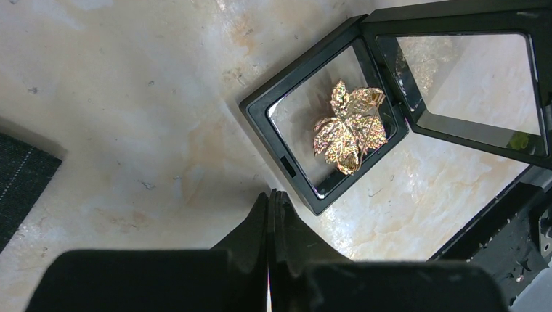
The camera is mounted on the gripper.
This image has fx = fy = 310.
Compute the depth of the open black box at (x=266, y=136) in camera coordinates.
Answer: 0.135 metres
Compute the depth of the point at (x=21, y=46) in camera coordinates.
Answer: 0.095 metres
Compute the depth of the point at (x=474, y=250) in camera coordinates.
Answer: 0.269 metres
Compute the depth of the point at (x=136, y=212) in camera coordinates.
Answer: 0.126 metres
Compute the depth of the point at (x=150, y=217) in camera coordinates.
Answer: 0.130 metres
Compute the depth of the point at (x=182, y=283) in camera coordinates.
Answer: 0.032 metres
